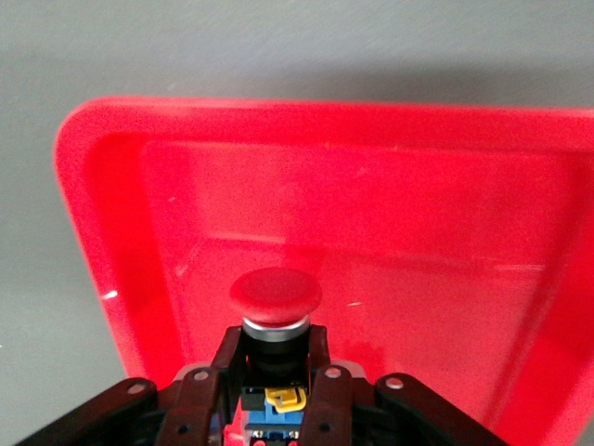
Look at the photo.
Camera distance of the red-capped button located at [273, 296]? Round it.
Approx. 14 centimeters

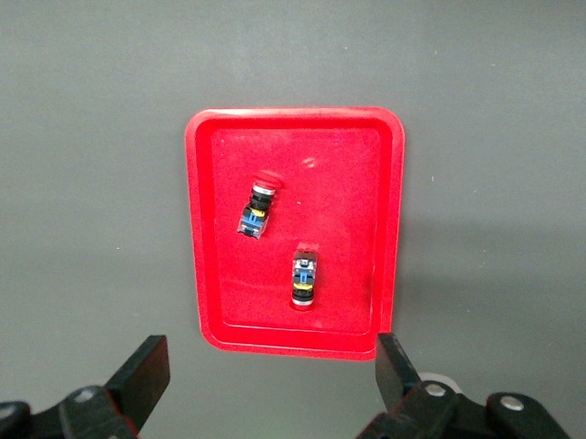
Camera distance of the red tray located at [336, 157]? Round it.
Approx. 44 centimeters

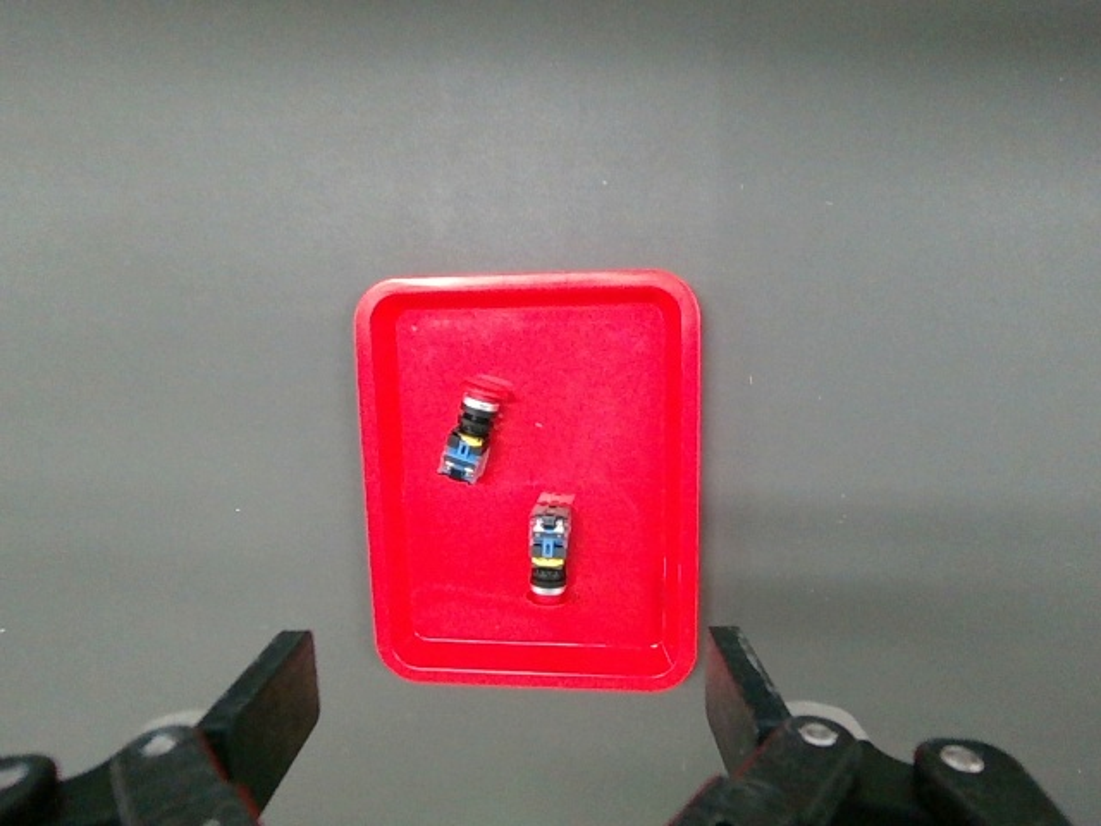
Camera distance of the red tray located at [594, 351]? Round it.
Approx. 52 centimeters

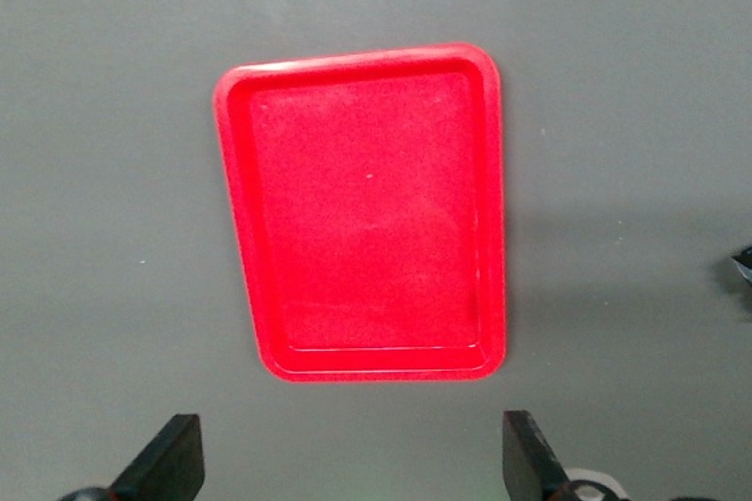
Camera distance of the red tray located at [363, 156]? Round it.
Approx. 51 centimeters

